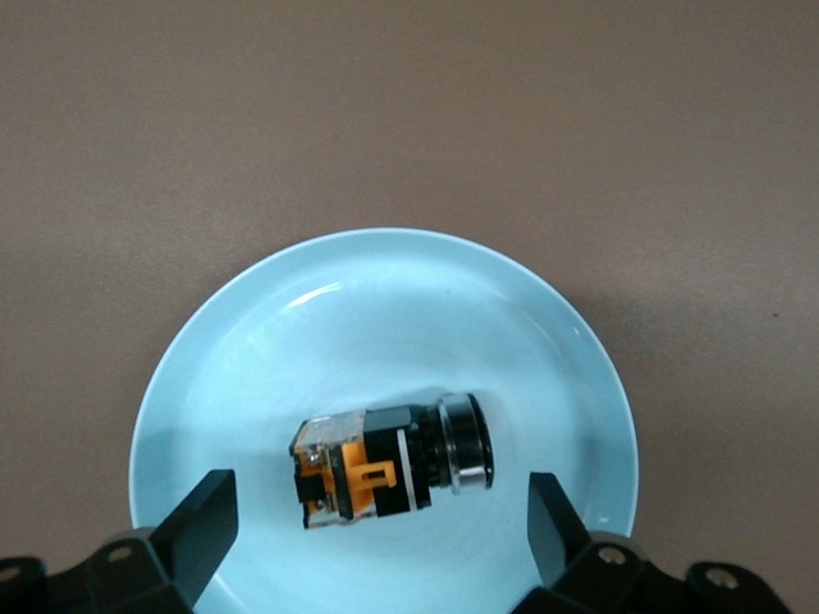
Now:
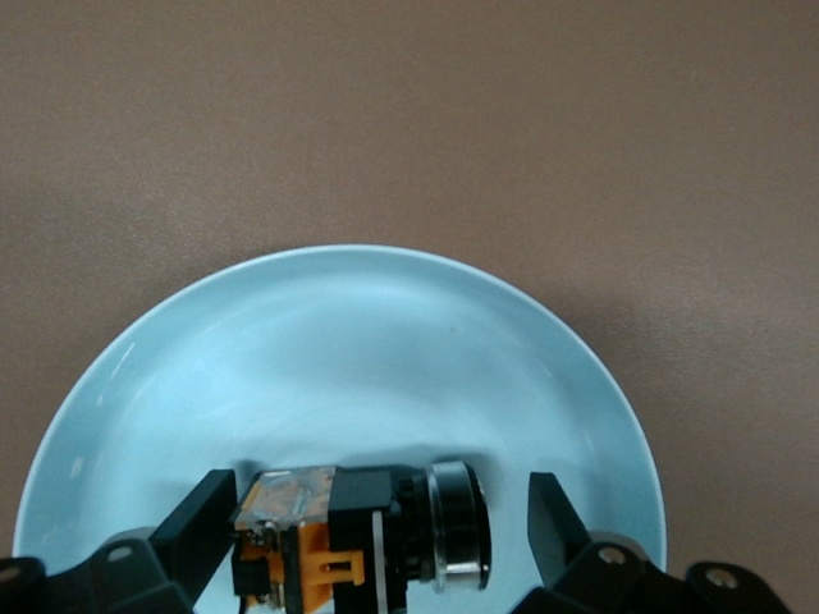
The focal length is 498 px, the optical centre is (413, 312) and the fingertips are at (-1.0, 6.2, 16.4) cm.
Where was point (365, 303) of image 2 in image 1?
[376, 277]
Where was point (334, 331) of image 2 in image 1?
[354, 302]
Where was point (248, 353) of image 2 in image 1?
[288, 326]
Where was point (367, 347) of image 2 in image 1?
[382, 312]
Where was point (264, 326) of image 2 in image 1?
[297, 304]
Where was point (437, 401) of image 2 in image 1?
[442, 349]
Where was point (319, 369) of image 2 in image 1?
[345, 333]
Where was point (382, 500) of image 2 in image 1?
[404, 422]
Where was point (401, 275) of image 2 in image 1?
[402, 251]
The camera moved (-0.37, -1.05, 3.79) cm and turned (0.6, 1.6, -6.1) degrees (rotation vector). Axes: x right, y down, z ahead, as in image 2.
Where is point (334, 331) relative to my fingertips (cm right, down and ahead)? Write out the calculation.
Match in image 1: (354, 302)
Lens distortion: small
Corrected for the turn = (354, 302) rotated by (-0.6, -1.6, 6.1) degrees = (341, 300)
Parallax in y = 300 - 331 = -31 px
Pixels from centre = 300 - 312 = -12 px
Depth = (focal length × move down - pixels from centre × move ahead) / parallax = (498 × (-1.05) - (-12) × 3.79) / (-31) = (-522.9 - (-45.48)) / (-31) = -477.42 / (-31) = 15.4 cm
Right of the camera = (x - centre x) × depth / focal length = (334 - 413) × 15.4 / 498 = -2.4 cm
Down from the camera = (y - centre y) × depth / focal length = (331 - 312) × 15.4 / 498 = 0.6 cm
From the fingertips = (right, down, depth) - fingertips = (-2.4, 0.6, 15.4) - (-1.0, 6.2, 16.4) = (-1.4, -5.6, -1.0) cm
Between the fingers? no
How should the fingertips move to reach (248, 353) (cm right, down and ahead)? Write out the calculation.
Match in image 1: (288, 326)
Lens distortion: small
Corrected for the turn = (288, 326) rotated by (-0.6, -1.6, 6.1) degrees = (272, 317)
Parallax in y = 317 - 353 = -36 px
Pixels from centre = 317 - 312 = 5 px
Depth = (focal length × move down - pixels from centre × move ahead) / parallax = (498 × (-1.05) - 5 × 3.79) / (-36) = (-522.9 - 18.95) / (-36) = -541.85 / (-36) = 15.1 cm
Right of the camera = (x - centre x) × depth / focal length = (248 - 413) × 15.1 / 498 = -5.0 cm
Down from the camera = (y - centre y) × depth / focal length = (353 - 312) × 15.1 / 498 = 1.2 cm
From the fingertips = (right, down, depth) - fingertips = (-5.0, 1.2, 15.1) - (-1.0, 6.2, 16.4) = (-4.0, -5.0, -1.3) cm
Between the fingers? no
